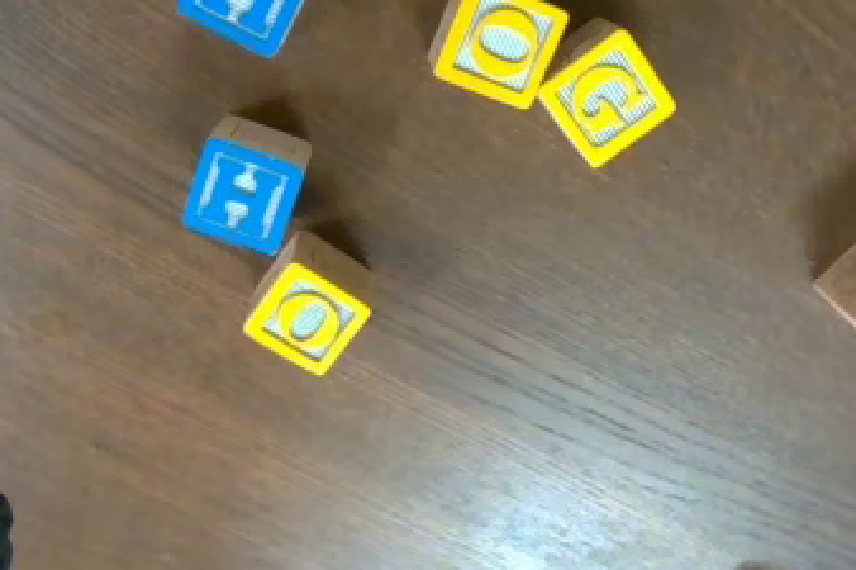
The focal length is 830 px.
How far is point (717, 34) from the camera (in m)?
0.265
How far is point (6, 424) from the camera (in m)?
0.306
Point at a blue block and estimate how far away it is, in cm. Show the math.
Location: (246, 181)
Opposite edges: (193, 180), (289, 212)
Size in pixels = √((289 − 193)² + (212 − 180)²) = 101 px
Real size ≈ 3.0 cm
Depth = focal length × real size ÷ size in pixels = 830 × 3.0 ÷ 101 = 24.7 cm
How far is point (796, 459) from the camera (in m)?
0.325
